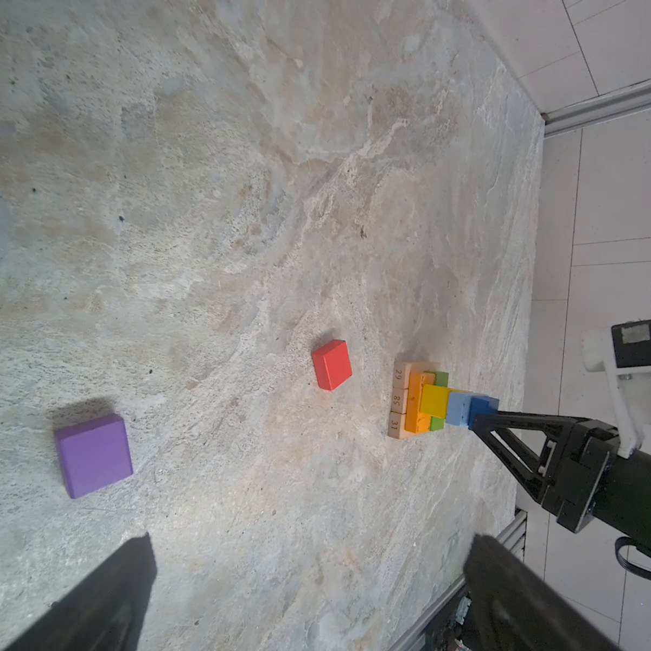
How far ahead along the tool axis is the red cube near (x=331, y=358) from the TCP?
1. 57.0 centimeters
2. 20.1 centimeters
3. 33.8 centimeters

2.

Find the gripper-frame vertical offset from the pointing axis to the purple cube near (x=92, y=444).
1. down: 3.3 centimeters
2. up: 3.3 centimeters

1.

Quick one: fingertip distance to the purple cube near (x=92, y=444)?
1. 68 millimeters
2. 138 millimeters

2.

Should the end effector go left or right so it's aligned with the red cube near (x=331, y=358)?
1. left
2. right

2.

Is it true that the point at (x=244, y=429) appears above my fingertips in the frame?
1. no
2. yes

2.

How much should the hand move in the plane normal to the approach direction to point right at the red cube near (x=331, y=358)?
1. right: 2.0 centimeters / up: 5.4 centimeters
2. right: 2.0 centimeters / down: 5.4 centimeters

2.

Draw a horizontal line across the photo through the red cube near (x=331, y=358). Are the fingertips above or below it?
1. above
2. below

2.

